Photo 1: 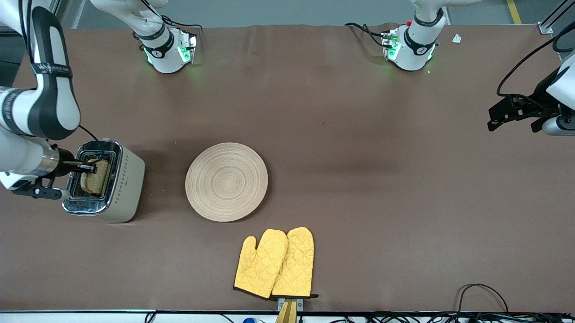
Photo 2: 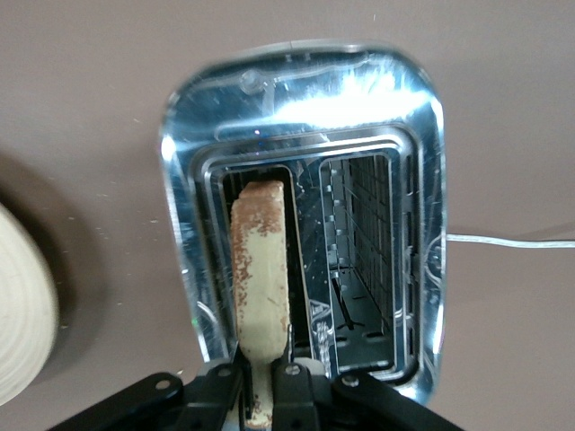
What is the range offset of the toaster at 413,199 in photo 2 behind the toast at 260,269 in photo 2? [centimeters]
6.4

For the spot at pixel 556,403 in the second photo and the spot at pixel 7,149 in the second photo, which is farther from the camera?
spot at pixel 556,403 in the second photo

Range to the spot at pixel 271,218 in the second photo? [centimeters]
12.9

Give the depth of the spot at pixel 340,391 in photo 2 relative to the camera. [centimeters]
10.6

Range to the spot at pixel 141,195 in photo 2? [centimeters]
36.3

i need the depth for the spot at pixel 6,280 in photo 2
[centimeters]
35.5

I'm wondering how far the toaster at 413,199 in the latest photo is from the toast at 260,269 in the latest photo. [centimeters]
10.6

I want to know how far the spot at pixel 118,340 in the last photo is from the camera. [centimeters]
41.2

